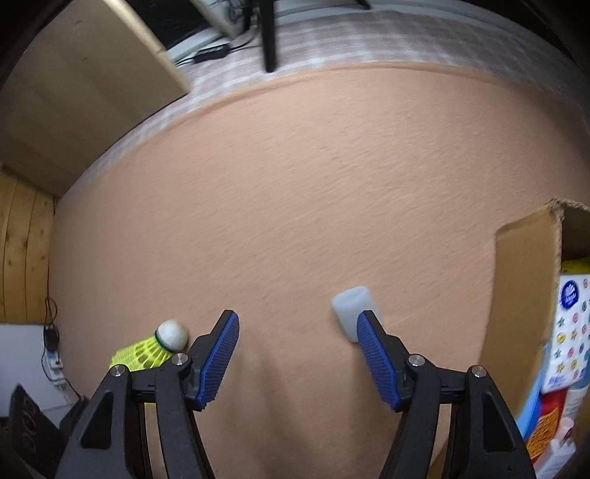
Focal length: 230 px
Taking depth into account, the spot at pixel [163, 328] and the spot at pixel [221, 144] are 0.16 m apart.
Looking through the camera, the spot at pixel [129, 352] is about 0.14 m away.
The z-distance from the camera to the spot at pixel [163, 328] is 0.15 m.
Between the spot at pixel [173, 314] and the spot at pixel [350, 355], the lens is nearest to the spot at pixel [350, 355].
